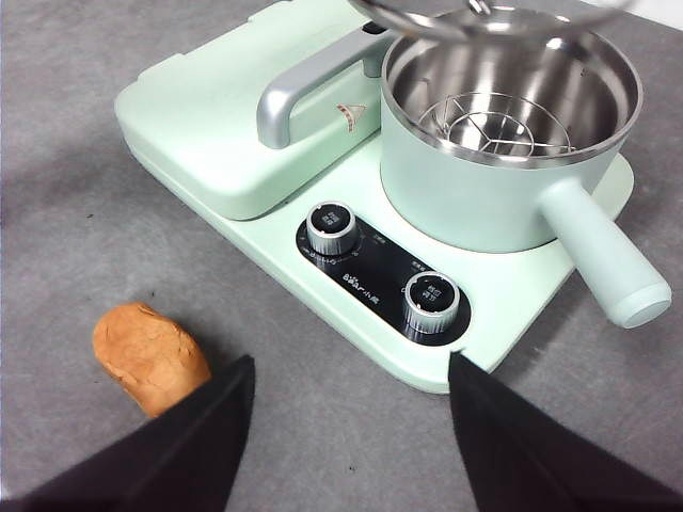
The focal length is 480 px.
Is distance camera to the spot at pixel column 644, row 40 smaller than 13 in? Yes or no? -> no
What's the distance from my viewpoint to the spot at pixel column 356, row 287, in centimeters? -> 31.2
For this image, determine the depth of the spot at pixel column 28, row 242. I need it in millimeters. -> 413
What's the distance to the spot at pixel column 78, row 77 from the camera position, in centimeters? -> 55.1
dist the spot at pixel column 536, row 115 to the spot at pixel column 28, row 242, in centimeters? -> 42.4
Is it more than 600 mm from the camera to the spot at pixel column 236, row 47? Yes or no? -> no
